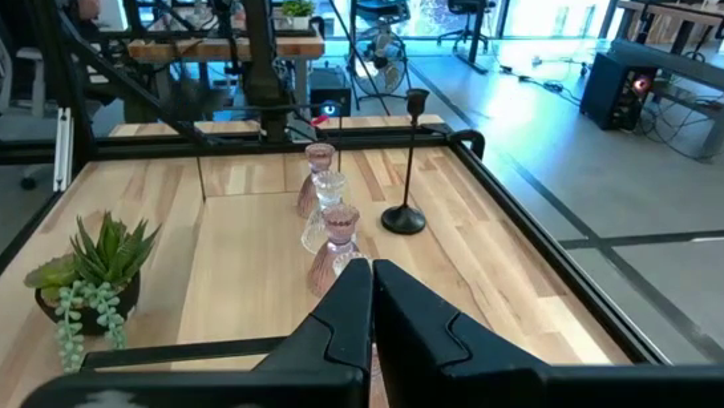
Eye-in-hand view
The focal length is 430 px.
distance camera to the surface at (695, 114)	3.76 meters
the surface at (169, 17) distance from viewpoint	1.92 meters
camera proximity the surface at (425, 172) vs the surface at (462, 77)	the surface at (425, 172)
depth order the surface at (380, 76) vs the surface at (719, 281) - farther	the surface at (380, 76)
sensor-to-surface at (679, 7) distance	2.94 meters
